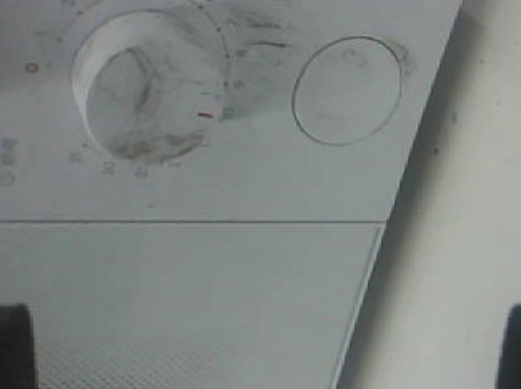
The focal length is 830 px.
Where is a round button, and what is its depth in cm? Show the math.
Pixel: (348, 90)
Endpoints: (298, 124), (396, 58)
Size in the image = √((396 − 298)² + (124 − 58)²) = 118 px
Real size ≈ 3.5 cm
Depth = focal length × real size / size in the image = 830 × 3.5 / 118 = 24.6 cm
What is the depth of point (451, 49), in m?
0.279
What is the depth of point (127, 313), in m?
0.260
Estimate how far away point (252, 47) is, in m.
0.229
